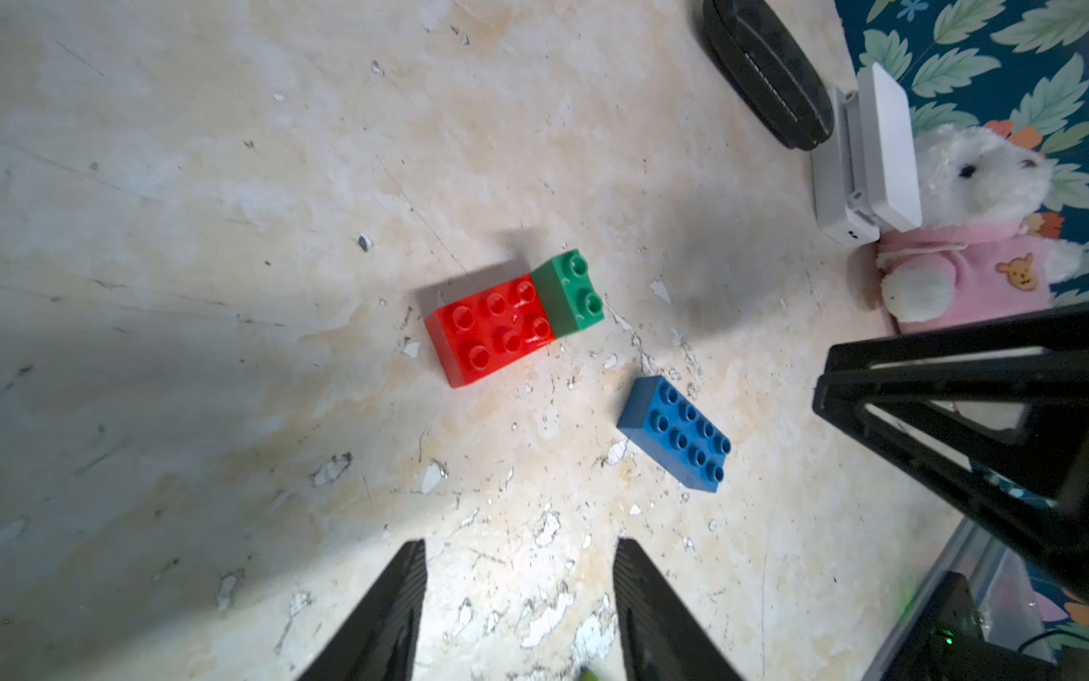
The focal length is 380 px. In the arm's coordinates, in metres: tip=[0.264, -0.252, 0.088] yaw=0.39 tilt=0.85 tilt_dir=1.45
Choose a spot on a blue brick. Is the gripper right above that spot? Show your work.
Blue brick: pixel (677, 433)
Spot straight below the gripper: (440, 514)
Error right in the picture ≈ 0.118 m
Error up in the picture ≈ 0.032 m
Picture right, in the arm's axes = (cos(yaw), sin(yaw)) = (cos(0.39), sin(0.39)) = (0.925, 0.380)
Picture up, in the arm's axes = (-sin(yaw), cos(yaw)) = (-0.380, 0.925)
Move = error right × picture right + error up × picture up = 0.118 × (0.925, 0.380) + 0.032 × (-0.380, 0.925) = (0.097, 0.074) m
New position = tip + move = (0.264, -0.252) + (0.097, 0.074) = (0.361, -0.178) m
Length of the move = √(0.097² + 0.074²) = 0.122 m
Lined up (within 0.02 m)? 0.122 ≥ 0.02, so no
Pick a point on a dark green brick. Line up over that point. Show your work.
Dark green brick: pixel (568, 295)
Spot straight below the gripper: (440, 514)
Error right in the picture ≈ 0.040 m
Error up in the picture ≈ 0.085 m
Picture right, in the arm's axes = (cos(yaw), sin(yaw)) = (cos(0.39), sin(0.39)) = (0.925, 0.380)
Picture up, in the arm's axes = (-sin(yaw), cos(yaw)) = (-0.380, 0.925)
Move = error right × picture right + error up × picture up = 0.040 × (0.925, 0.380) + 0.085 × (-0.380, 0.925) = (0.005, 0.094) m
New position = tip + move = (0.264, -0.252) + (0.005, 0.094) = (0.269, -0.158) m
Length of the move = √(0.005² + 0.094²) = 0.094 m
Already lined up (within 0.02 m)? 0.094 ≥ 0.02, so no
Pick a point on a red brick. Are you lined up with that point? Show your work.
Red brick: pixel (492, 328)
Spot straight below the gripper: (440, 514)
Error right in the picture ≈ 0.013 m
Error up in the picture ≈ 0.071 m
Picture right, in the arm's axes = (cos(yaw), sin(yaw)) = (cos(0.39), sin(0.39)) = (0.925, 0.380)
Picture up, in the arm's axes = (-sin(yaw), cos(yaw)) = (-0.380, 0.925)
Move = error right × picture right + error up × picture up = 0.013 × (0.925, 0.380) + 0.071 × (-0.380, 0.925) = (-0.015, 0.071) m
New position = tip + move = (0.264, -0.252) + (-0.015, 0.071) = (0.249, -0.181) m
Length of the move = √((-0.015)² + 0.071²) = 0.073 m
Lined up (within 0.02 m)? 0.073 ≥ 0.02, so no
